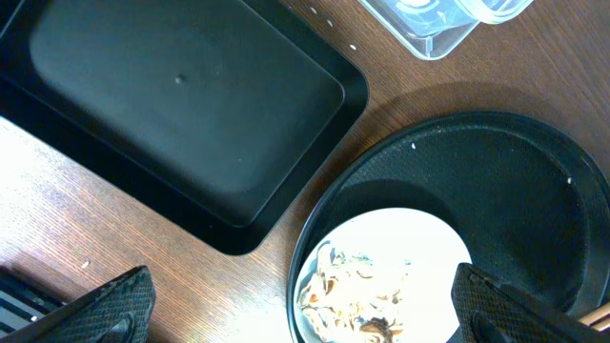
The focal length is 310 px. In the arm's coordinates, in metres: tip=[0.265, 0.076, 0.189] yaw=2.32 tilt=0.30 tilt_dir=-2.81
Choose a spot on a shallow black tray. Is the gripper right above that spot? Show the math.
Shallow black tray: at (202, 101)
Spot straight below the gripper: (279, 168)
Gap right in the picture ≈ -0.067 m
Gap up in the picture ≈ 0.061 m
Picture right, in the arm's axes = (cos(yaw), sin(yaw)) = (cos(2.32), sin(2.32)) = (-0.681, 0.732)
Picture up, in the arm's axes = (-sin(yaw), cos(yaw)) = (-0.732, -0.681)
Move = gap right · picture right + gap up · picture up = -0.067 · (-0.681, 0.732) + 0.061 · (-0.732, -0.681) = (0.001, -0.091) m
Target = tip + move = (0.265, 0.076) + (0.001, -0.091) = (0.266, -0.015) m
Length of the move = √(0.001² + (-0.091)²) = 0.091 m
Lined up (within 0.02 m)? 0.091 ≥ 0.02, so no
